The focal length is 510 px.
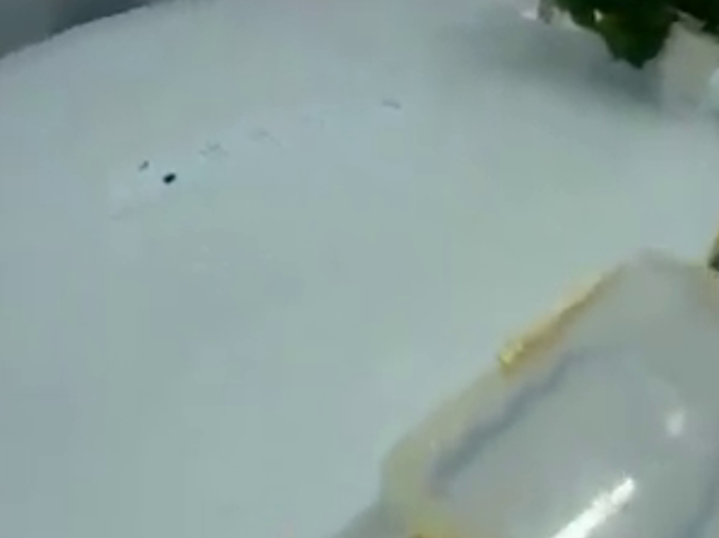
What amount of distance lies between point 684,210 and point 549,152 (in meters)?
0.128

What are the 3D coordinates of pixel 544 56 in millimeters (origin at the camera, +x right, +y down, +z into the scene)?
(233, -298, 623)

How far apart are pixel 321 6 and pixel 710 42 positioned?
1.845ft

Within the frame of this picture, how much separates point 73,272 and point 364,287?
7.49 inches

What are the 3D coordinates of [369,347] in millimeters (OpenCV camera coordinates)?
(4, 39, 254)

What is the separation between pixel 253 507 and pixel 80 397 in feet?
0.364

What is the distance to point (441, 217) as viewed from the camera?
0.335 metres

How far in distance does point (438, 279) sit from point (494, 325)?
0.043 meters

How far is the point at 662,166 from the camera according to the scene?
1.378 ft

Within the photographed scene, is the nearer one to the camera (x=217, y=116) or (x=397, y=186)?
(x=397, y=186)

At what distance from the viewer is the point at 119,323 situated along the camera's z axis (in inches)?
10.35

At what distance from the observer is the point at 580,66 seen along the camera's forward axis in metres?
0.614

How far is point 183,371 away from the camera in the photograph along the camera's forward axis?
241 mm

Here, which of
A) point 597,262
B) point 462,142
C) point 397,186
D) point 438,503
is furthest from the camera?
point 462,142

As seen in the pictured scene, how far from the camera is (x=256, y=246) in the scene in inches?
12.14

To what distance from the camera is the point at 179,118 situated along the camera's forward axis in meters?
0.436

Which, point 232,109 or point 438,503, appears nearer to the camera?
point 438,503

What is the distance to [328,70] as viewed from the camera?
1.707 feet

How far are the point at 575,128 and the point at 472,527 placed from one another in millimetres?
406

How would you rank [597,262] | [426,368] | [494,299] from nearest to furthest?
1. [426,368]
2. [494,299]
3. [597,262]

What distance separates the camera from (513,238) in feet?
1.055

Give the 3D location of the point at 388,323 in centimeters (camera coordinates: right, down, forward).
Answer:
(1.5, 2.8, 26.6)

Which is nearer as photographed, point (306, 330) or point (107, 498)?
point (107, 498)
